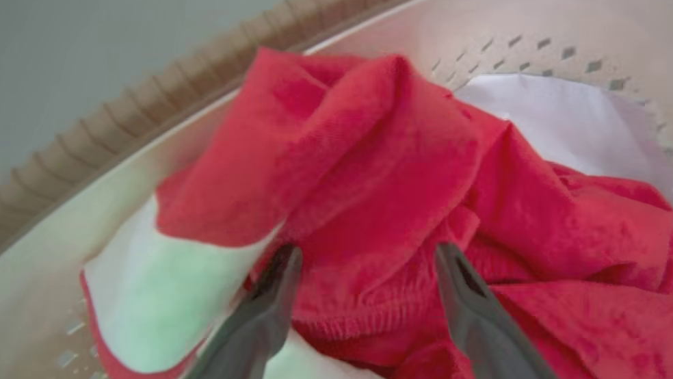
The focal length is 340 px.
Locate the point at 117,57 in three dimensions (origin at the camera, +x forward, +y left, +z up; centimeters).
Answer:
(25.7, 15.7, 9.4)

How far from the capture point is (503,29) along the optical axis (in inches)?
5.82

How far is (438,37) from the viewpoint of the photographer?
0.138 m

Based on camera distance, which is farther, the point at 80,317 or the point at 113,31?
the point at 113,31

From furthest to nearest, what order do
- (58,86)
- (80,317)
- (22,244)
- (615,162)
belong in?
(58,86), (615,162), (80,317), (22,244)

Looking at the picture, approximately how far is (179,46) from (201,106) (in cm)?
18.7

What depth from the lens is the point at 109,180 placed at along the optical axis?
10.4cm

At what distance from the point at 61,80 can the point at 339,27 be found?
0.246 metres

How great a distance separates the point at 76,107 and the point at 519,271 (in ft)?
0.987

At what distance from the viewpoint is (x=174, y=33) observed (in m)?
0.259

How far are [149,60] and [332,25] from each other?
200mm

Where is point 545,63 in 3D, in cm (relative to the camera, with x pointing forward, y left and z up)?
(16.3, -10.3, 6.2)

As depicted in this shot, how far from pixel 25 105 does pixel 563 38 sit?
1.118ft

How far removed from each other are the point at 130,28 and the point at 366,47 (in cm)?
22.3

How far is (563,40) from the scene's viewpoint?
15.0 cm

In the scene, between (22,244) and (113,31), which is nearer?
(22,244)

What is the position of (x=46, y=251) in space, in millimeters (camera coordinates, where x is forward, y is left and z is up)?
(106, 90, -19)

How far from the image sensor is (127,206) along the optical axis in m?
0.109

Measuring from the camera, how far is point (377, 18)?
11.4 centimetres

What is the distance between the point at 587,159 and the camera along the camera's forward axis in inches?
6.35

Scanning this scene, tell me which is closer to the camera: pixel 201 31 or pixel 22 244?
pixel 22 244

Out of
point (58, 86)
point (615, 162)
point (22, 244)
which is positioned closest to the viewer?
point (22, 244)

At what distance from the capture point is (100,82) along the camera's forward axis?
254 millimetres
